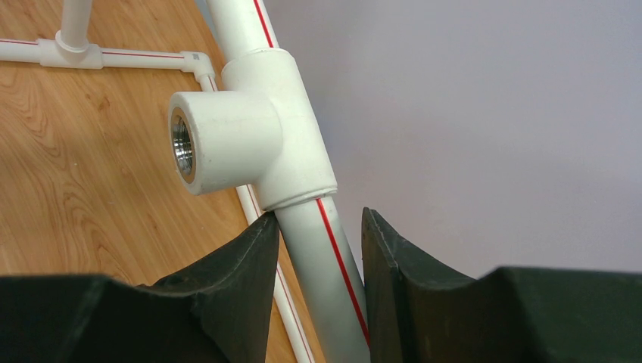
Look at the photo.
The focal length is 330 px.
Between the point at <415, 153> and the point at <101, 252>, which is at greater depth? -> The point at <415, 153>.
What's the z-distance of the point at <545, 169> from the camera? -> 39.3 centimeters.
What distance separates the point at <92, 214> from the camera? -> 41.0 centimeters.
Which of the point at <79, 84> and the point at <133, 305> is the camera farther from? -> The point at <79, 84>.
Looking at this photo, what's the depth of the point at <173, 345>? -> 4.9 centimeters.
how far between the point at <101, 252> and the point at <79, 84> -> 23.7 centimeters.
